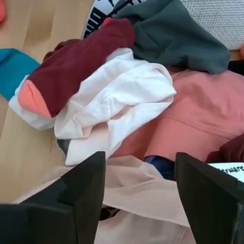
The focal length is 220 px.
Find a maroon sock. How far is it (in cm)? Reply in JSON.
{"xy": [81, 64], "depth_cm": 23.1}
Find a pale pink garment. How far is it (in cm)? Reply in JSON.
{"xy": [149, 193], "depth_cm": 18.5}
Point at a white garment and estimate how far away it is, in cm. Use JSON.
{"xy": [119, 98], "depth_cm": 20.8}
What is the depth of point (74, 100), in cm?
22.4
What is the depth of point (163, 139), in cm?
22.1
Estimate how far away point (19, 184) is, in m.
0.276
